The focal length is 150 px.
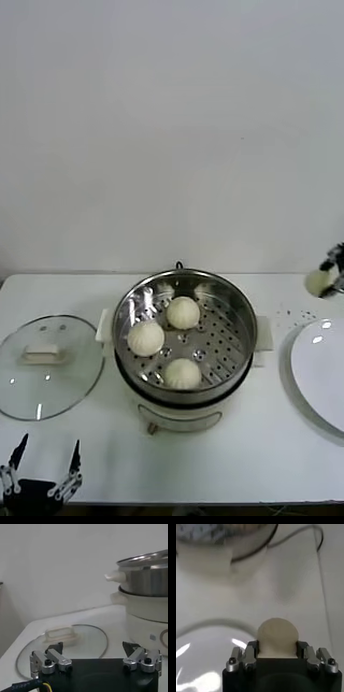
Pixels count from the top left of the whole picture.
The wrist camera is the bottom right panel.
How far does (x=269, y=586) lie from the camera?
465 mm

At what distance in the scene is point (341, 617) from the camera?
1.556ft

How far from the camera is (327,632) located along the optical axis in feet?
1.512

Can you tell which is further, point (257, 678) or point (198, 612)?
point (198, 612)

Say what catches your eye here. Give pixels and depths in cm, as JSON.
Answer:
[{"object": "plate", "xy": [190, 656], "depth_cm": 39.2}]

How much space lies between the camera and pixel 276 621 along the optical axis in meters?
0.232

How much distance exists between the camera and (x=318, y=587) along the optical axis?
48.7cm

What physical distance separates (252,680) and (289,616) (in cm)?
34.2

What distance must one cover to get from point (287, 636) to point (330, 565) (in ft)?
1.322

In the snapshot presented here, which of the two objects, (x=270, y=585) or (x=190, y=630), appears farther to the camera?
(x=270, y=585)

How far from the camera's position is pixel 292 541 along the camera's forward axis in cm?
51.0

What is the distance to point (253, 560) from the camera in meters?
0.477

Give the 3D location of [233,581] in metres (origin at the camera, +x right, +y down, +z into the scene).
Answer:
(-0.077, -0.080, 0.453)

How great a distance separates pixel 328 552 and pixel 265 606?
30.7cm

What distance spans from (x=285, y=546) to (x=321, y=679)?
46.3 centimetres

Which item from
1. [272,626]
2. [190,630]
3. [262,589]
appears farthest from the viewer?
[262,589]

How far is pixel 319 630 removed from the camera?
0.458 metres

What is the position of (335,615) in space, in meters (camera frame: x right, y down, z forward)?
(0.246, 0.025, 0.472)
